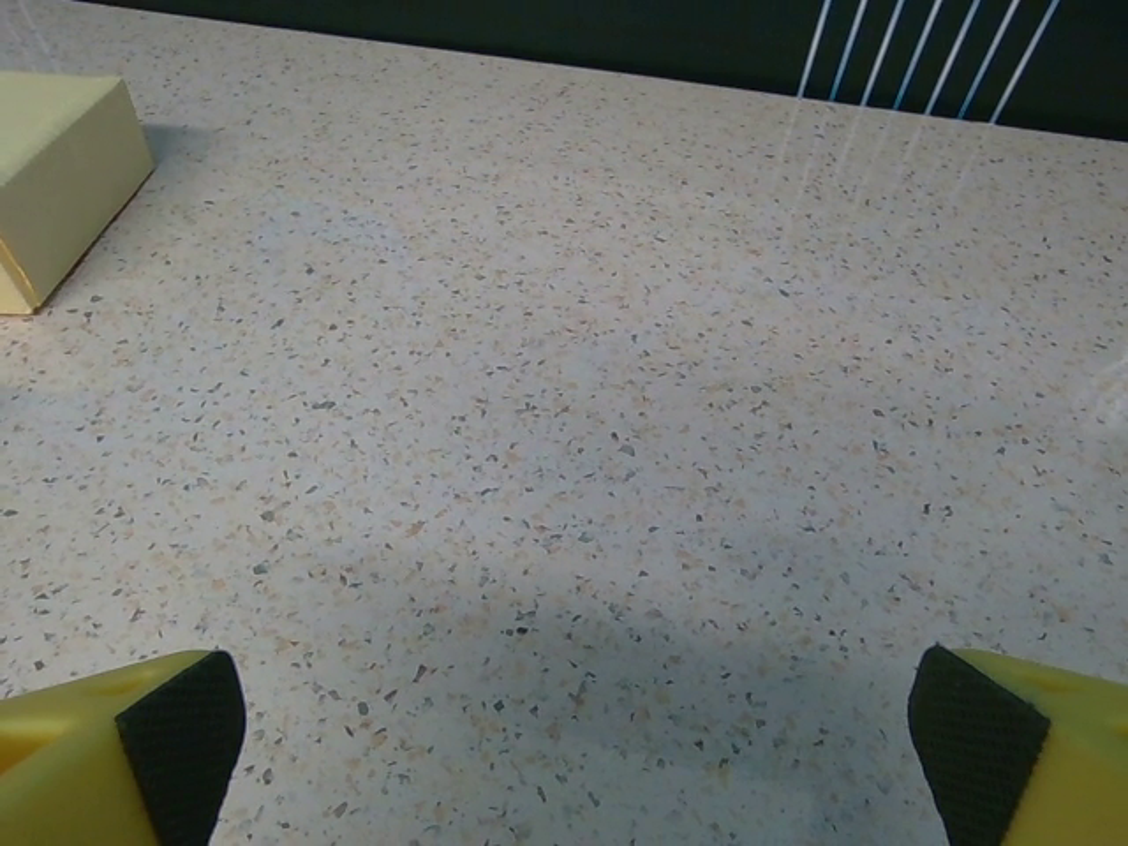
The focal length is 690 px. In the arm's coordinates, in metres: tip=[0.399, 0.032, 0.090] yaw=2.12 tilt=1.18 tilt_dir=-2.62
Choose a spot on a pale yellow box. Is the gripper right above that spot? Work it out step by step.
Pale yellow box: at (76, 157)
Where the gripper would land: (554, 823)
Gap right in the image: about -0.186 m
Gap up in the image: about 0.215 m
Image right, in the arm's axes = (cos(yaw), sin(yaw)) = (cos(2.12), sin(2.12)) = (-0.522, 0.853)
Image up, in the arm's axes = (-sin(yaw), cos(yaw)) = (-0.853, -0.522)
Move = gap right * image right + gap up * image up = -0.186 * (-0.522, 0.853) + 0.215 * (-0.853, -0.522) = (-0.086, -0.271) m
Goal = tip + move = (0.399, 0.032) + (-0.086, -0.271) = (0.313, -0.239) m
Distance to move = sqrt((-0.086)^2 + (-0.271)^2) = 0.284 m
Lined up (within 0.02 m)? 0.284 >= 0.02, so no
